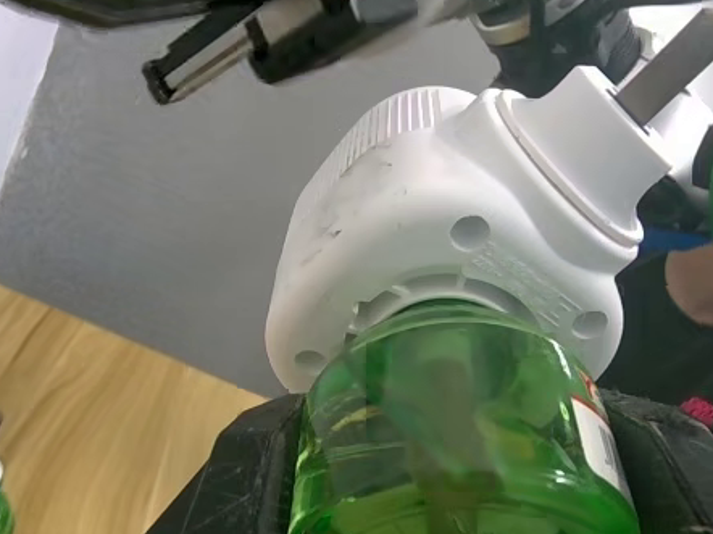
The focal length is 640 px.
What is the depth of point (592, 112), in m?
0.098
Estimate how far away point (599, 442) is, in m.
0.073
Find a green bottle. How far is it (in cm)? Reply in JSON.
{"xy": [465, 517], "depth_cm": 6.8}
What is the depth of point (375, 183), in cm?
9.8
